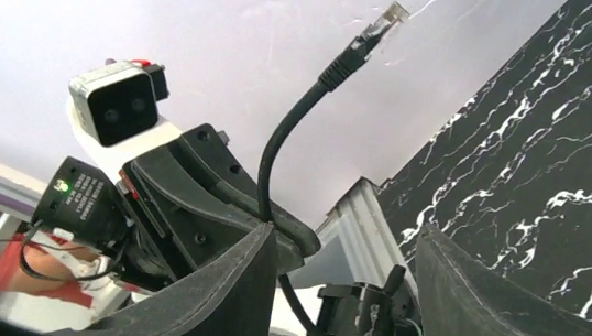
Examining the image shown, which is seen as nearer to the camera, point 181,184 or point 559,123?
point 181,184

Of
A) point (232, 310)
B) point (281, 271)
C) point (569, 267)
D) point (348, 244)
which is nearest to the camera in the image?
point (232, 310)

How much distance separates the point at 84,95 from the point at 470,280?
256 millimetres

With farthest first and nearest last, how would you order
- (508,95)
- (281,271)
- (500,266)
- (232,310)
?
(508,95), (500,266), (281,271), (232,310)

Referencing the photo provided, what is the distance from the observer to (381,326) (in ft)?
1.608

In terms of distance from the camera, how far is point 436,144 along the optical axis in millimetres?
721

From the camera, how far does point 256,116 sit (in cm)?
73.1

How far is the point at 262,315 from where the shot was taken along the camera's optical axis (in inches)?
4.89

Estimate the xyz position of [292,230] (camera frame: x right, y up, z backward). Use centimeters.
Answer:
(-0.1, -3.3, -25.6)

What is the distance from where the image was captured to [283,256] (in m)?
0.248

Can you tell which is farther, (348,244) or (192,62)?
(348,244)

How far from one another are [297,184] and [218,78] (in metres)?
0.226

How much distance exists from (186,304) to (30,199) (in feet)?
2.330

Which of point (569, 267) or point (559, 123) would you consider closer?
point (569, 267)

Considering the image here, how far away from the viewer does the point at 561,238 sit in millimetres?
482

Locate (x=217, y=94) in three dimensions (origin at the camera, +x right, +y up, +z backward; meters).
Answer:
(-0.110, 0.106, -0.703)

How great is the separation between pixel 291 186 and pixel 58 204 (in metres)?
0.497

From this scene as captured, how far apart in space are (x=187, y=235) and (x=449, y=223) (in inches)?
16.85

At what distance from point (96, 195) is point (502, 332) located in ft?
1.081

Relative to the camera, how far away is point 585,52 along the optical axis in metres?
0.576

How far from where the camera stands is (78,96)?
0.958ft

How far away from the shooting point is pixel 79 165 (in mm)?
357

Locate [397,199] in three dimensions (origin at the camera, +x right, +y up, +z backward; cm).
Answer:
(15.9, -5.0, -73.0)
